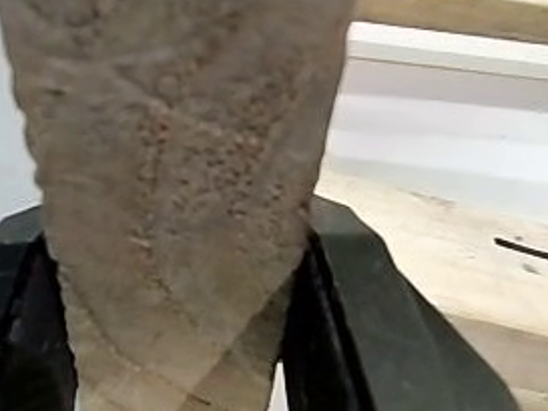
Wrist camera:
### Estimate the distance from the camera to the spot at pixel (265,215).
[a] 6.8 centimeters
[b] 3.5 centimeters
[c] 1.8 centimeters
[d] 13.1 centimeters
a

### Which one is more distant from the lens: the spot at pixel (514,151) or the spot at pixel (95,315)?
[a] the spot at pixel (95,315)
[b] the spot at pixel (514,151)
b

### Less than 4 centimeters between the lens and the spot at pixel (247,379)?
[a] No
[b] Yes
a

### Measure how far the spot at pixel (514,151) and the spot at pixel (265,215) are from each other.
[a] 12.5 centimeters
[b] 18.7 centimeters
b

